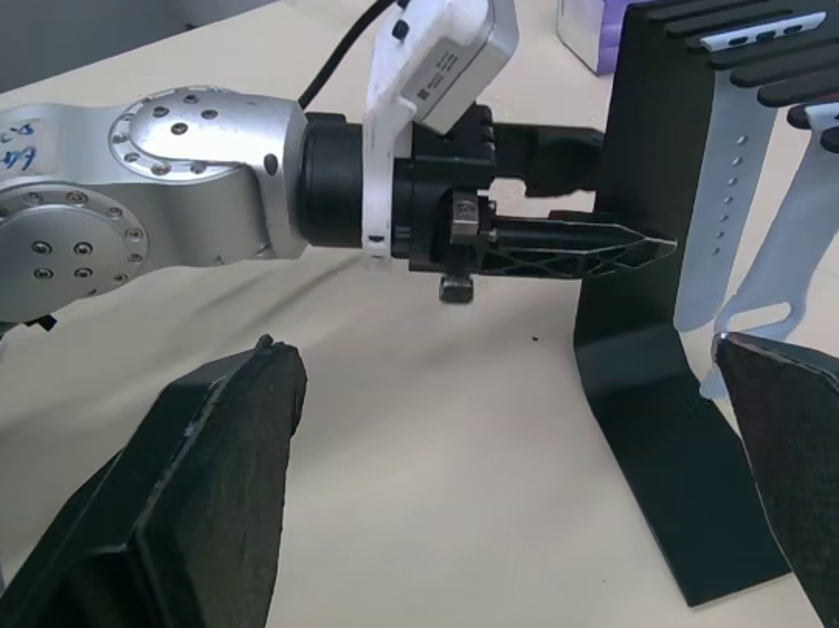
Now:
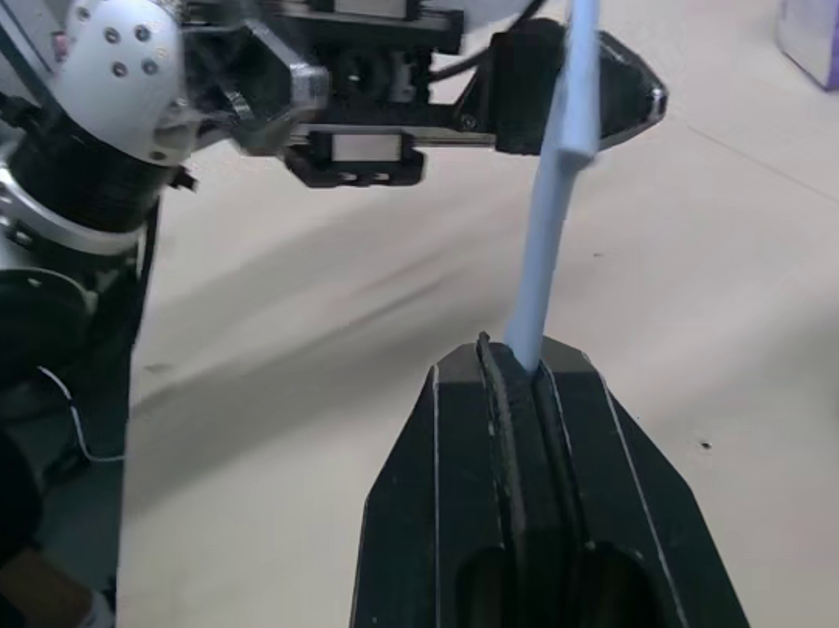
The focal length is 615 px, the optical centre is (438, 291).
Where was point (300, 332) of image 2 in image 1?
[151, 282]
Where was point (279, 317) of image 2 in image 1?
hidden
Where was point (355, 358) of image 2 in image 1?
[217, 301]
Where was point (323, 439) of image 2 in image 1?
hidden
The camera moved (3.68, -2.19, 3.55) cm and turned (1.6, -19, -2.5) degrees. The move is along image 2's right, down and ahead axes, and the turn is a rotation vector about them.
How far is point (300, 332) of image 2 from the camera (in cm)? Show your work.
Same point in image 1: (151, 282)
Lens distortion: small
Without the rotation = (151, 282) rotated by (-1.6, 19, 2.5) degrees = (373, 292)
Shift in x = 373 - 300 = 73 px
Pixels from centre = 373 - 438 = -65 px
Depth = (focal length * move right - pixels from centre * move ahead) / shift = (615 * 3.68 - (-65) * 3.55) / 73 = (2263.2 - (-230.75)) / 73 = 2493.95 / 73 = 34.2 cm
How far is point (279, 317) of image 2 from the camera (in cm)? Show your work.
Same point in image 1: hidden, so can't triangulate
Depth by eye ~ 35.8 cm
